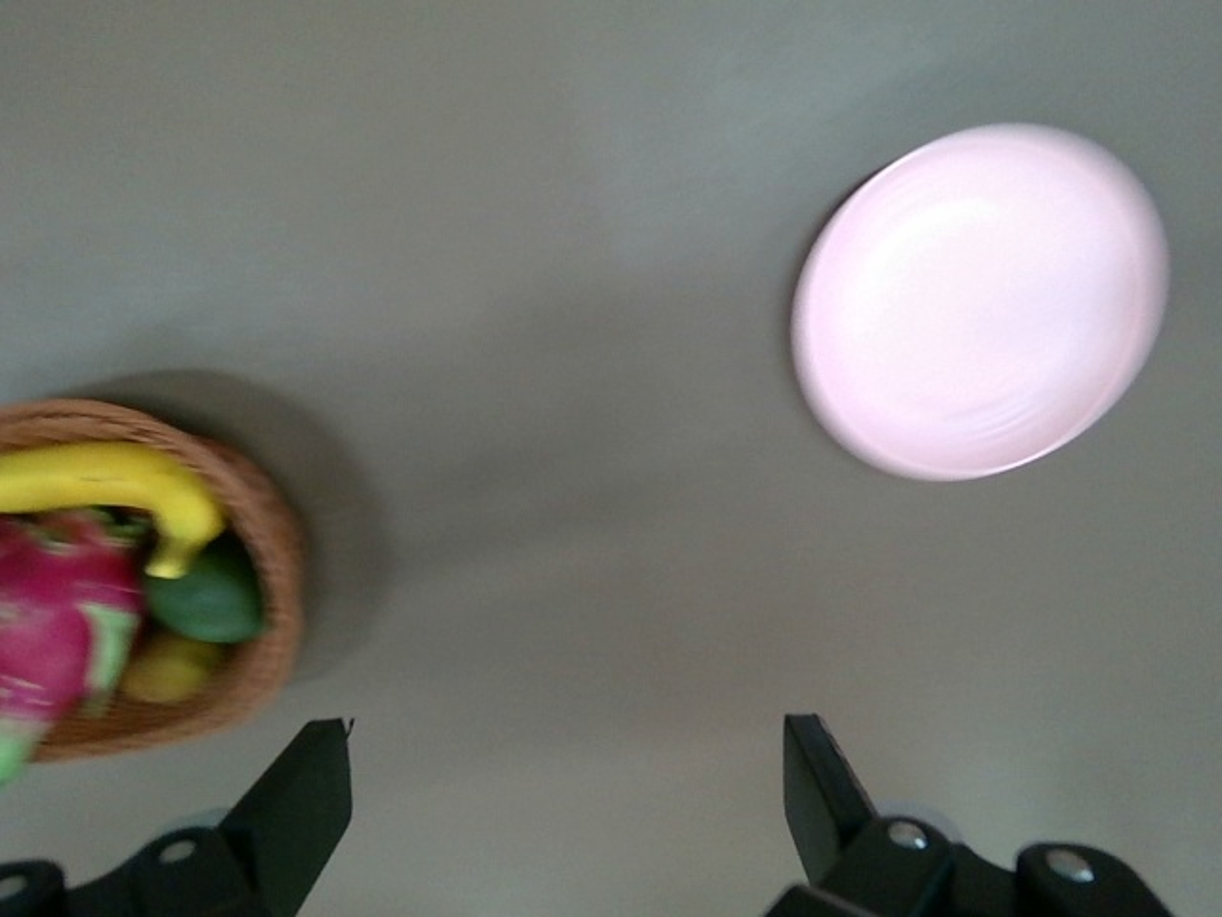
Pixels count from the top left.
### For my lab report, what is the width of the pink plate at pixel (982, 291)? [inches] A rough figure will do.
9

### In this picture, how far from the camera is the pink plate at pixel (982, 291)? [inches] A rough figure will do.
17

